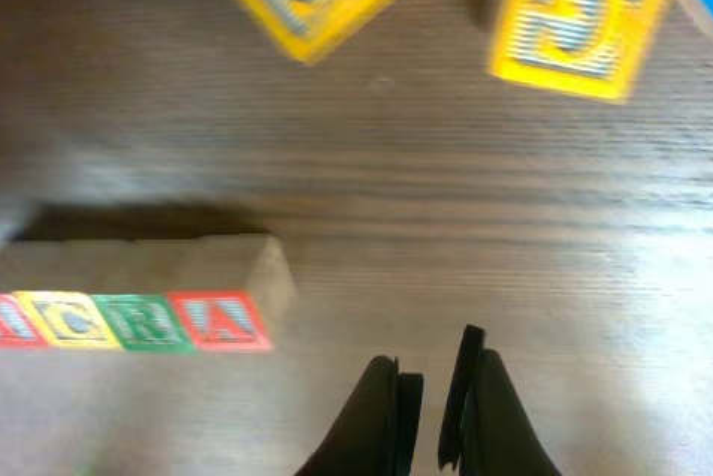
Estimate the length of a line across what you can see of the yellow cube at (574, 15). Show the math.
Physical span ≈ 3.3 cm
Edges: (503, 1), (654, 31)
Span in pixels = √((654 - 503)² + (31 - 1)²) = 154 px
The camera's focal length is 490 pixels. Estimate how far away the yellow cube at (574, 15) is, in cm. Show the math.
Depth = focal length × physical span / span in pixels = 490 × 3.3 / 154 = 10.5 cm
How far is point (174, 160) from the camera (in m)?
0.169
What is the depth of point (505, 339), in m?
0.206
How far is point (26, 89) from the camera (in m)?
0.158
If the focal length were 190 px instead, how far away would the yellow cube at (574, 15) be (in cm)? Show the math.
Depth = focal length × physical span / span in pixels = 190 × 3.3 / 154 = 4.1 cm
